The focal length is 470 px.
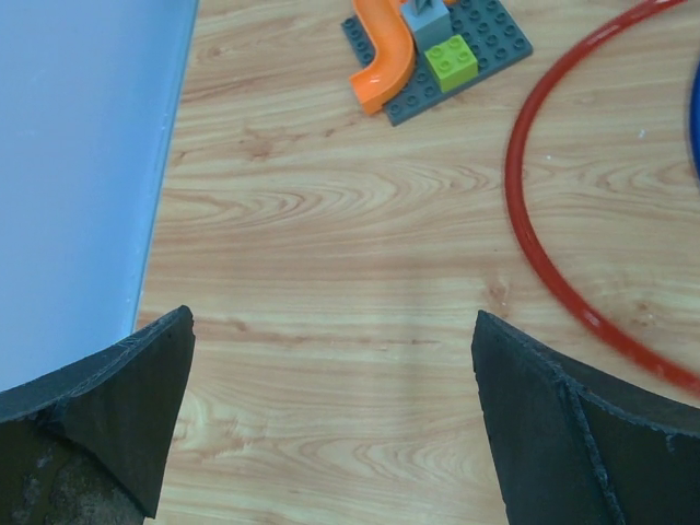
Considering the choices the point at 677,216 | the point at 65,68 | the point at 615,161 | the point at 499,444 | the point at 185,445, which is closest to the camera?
the point at 499,444

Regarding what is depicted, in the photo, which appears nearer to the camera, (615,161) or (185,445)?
(615,161)

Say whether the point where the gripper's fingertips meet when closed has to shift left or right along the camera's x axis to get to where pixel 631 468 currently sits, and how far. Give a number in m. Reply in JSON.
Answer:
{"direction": "right", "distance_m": 0.047}

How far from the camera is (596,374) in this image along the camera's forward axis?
0.098 m

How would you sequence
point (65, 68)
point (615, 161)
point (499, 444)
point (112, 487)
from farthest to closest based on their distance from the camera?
point (65, 68)
point (615, 161)
point (499, 444)
point (112, 487)

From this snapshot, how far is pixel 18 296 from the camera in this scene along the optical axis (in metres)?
0.384

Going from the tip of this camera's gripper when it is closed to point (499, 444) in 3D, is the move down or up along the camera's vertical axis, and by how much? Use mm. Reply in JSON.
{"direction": "down", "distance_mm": 29}

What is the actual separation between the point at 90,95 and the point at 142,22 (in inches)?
5.01

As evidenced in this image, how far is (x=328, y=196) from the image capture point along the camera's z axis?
0.414 metres

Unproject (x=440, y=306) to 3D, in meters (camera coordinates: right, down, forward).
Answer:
(0.067, 0.033, 0.357)

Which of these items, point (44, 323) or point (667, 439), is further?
point (44, 323)

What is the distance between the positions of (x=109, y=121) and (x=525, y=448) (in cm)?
50.3

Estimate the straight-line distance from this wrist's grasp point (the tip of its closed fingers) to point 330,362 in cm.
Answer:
22.9

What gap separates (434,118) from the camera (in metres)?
0.404

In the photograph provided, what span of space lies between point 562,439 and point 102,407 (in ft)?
0.288

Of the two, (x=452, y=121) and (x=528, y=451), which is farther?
(x=452, y=121)

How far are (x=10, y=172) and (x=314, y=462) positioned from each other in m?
0.339

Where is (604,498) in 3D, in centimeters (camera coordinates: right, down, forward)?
(4.2, 3.9, 7.7)

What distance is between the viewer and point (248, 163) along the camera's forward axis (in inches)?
17.74

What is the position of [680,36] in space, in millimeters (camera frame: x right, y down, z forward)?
(250, -171, 361)

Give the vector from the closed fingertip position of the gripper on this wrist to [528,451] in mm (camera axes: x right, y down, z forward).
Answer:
(46, 24, -42)

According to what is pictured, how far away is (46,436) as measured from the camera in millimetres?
70

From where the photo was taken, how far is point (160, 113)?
1.689ft

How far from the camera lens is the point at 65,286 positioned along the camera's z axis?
0.424 metres

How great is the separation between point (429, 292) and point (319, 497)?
171mm

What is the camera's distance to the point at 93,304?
17.73 inches

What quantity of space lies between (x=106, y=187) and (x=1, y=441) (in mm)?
468
